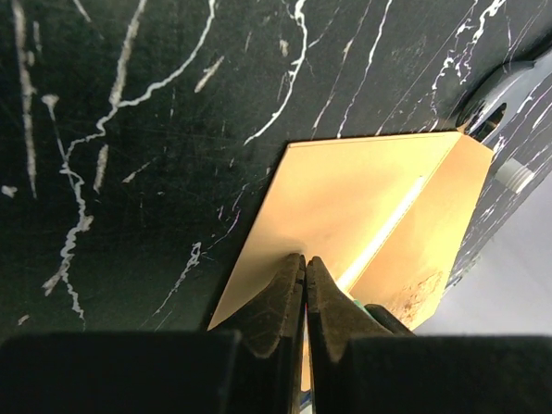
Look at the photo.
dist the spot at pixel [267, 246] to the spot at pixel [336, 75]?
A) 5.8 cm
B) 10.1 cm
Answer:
A) 5.8 cm
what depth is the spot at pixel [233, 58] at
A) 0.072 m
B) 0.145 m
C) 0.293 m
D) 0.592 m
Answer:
A) 0.072 m
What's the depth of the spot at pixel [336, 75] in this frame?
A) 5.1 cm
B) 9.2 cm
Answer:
B) 9.2 cm
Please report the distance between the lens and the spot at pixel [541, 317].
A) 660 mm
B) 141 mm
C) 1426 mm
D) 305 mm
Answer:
A) 660 mm
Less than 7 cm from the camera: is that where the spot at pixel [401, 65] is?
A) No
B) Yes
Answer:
A) No
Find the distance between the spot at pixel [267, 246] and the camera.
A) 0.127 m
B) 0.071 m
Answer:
A) 0.127 m
